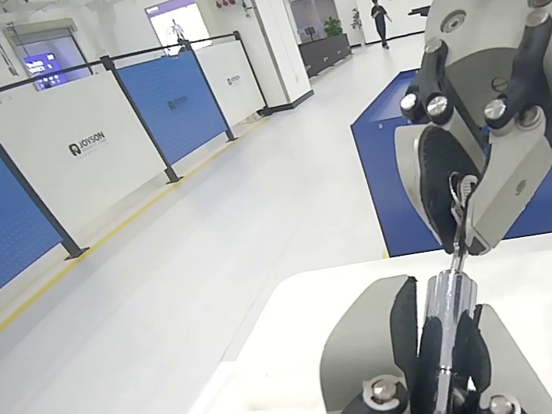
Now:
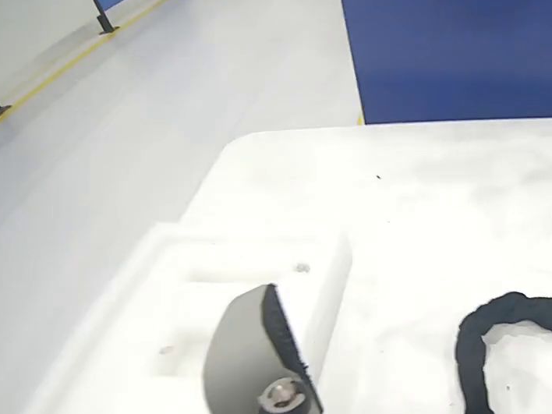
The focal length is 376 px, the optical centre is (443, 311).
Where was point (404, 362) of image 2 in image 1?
out of view
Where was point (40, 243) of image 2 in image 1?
[110, 368]
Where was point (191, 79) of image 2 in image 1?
[244, 217]
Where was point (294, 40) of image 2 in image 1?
[329, 176]
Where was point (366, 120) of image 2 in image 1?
[390, 253]
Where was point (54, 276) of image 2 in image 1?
[121, 398]
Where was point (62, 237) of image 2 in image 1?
[130, 362]
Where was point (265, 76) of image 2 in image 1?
[306, 207]
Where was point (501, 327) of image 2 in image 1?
out of view
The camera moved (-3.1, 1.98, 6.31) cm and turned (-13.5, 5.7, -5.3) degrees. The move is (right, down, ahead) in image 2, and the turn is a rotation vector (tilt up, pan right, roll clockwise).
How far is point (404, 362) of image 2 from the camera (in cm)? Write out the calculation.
Match in image 1: out of view, so can't triangulate
Depth by eye ≈ 31.9 cm
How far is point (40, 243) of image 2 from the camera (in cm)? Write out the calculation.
Match in image 1: (110, 368)
Lens distortion: too large to triangulate
Depth by eye ≈ 134.8 cm
